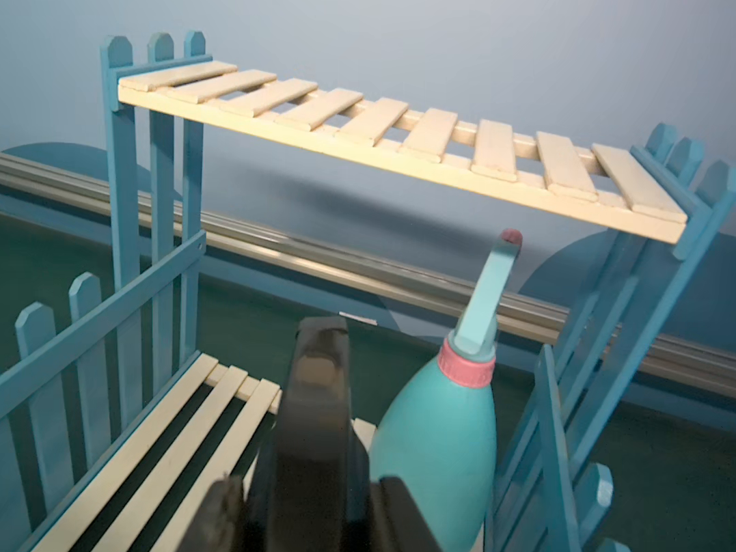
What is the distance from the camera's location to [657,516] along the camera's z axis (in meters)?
0.460

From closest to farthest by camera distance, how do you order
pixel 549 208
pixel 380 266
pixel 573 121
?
pixel 549 208, pixel 573 121, pixel 380 266

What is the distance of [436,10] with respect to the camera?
17.86 inches

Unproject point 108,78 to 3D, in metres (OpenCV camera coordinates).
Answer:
(-0.141, -0.101, 0.227)

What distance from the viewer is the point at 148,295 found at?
0.314 m

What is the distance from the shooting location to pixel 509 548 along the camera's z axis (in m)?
0.321

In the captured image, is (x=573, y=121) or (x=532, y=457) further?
(x=573, y=121)

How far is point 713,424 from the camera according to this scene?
588 mm

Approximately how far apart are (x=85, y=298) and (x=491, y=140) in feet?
0.819

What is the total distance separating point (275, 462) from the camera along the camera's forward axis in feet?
0.274

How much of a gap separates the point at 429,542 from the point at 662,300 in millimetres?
191

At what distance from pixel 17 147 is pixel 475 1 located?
0.625 metres

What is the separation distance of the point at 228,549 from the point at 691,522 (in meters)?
0.520

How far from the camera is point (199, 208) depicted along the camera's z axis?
0.353 m

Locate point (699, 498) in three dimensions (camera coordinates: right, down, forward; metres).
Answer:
(0.298, 0.189, 0.490)

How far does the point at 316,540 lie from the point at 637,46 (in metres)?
0.507

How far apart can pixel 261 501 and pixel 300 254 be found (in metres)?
0.469

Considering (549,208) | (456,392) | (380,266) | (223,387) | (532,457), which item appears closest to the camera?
(549,208)

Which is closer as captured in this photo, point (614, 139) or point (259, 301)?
point (614, 139)

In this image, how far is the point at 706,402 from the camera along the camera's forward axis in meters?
0.575

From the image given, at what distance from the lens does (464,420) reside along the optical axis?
0.981ft

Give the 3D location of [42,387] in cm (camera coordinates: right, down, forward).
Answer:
(-18.4, 5.8, 23.5)
